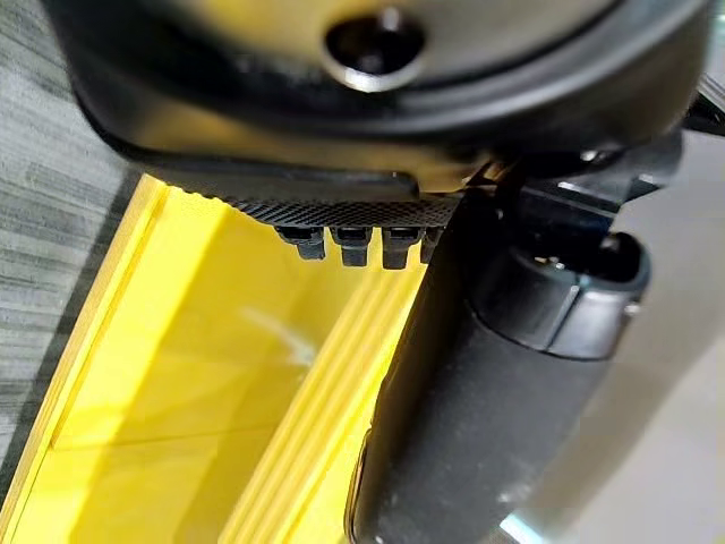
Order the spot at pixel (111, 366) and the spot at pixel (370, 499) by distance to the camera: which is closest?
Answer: The spot at pixel (370, 499).
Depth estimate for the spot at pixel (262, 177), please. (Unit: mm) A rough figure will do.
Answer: 64 mm.
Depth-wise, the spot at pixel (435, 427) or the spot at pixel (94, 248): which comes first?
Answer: The spot at pixel (435, 427).
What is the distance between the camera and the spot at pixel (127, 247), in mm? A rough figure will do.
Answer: 444 mm.
